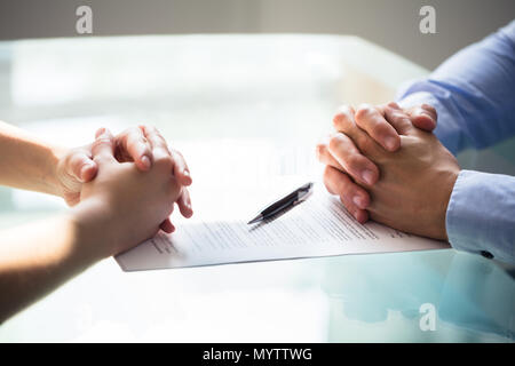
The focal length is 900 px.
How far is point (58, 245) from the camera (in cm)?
68.4
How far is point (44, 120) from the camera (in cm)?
103.5
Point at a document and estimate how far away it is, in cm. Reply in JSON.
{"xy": [271, 238], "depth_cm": 76.3}
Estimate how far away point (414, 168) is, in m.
0.811
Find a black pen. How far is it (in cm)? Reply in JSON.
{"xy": [284, 203], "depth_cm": 81.4}
